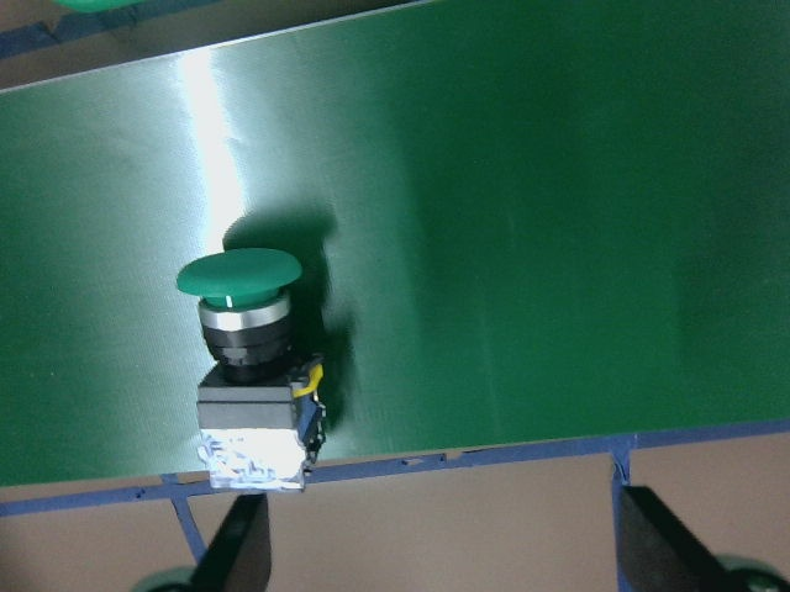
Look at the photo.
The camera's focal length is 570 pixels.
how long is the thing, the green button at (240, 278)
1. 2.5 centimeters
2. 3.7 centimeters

2

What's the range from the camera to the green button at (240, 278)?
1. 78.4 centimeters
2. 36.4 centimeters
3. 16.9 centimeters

3

